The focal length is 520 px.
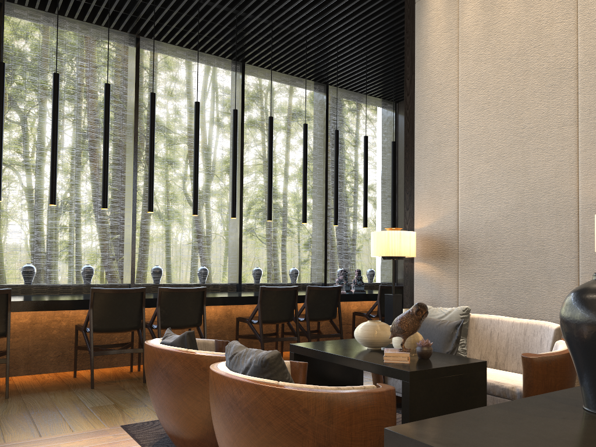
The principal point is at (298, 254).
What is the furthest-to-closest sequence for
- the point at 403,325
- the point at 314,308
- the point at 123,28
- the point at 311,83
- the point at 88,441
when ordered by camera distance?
1. the point at 311,83
2. the point at 123,28
3. the point at 314,308
4. the point at 88,441
5. the point at 403,325

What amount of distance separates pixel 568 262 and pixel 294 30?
457cm

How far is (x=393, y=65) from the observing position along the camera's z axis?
7401mm

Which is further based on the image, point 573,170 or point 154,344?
point 573,170

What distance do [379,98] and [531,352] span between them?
253 inches

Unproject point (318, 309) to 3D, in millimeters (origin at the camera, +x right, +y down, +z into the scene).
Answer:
(219, 609, 5611)

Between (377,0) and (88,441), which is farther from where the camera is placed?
(377,0)

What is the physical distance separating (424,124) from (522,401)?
10.1 ft

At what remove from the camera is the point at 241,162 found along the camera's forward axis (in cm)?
731

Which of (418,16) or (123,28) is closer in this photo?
(418,16)

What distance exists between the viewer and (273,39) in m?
6.68

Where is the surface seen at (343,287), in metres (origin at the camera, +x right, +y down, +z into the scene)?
(0.57, 0.42, 6.44)

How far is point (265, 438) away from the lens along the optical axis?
1.79 meters

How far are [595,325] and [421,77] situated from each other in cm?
335

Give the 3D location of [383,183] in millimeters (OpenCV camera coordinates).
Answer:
(1522, -1267, 9195)

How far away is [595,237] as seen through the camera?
2.87m

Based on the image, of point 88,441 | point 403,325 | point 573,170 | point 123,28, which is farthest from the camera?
point 123,28

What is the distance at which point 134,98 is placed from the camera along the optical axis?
21.3 ft

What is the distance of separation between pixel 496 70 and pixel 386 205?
527cm

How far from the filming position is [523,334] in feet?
10.9

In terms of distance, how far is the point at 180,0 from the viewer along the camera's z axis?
575 centimetres

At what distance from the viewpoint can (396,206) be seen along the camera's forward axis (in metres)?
8.97

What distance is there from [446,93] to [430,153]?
499 millimetres
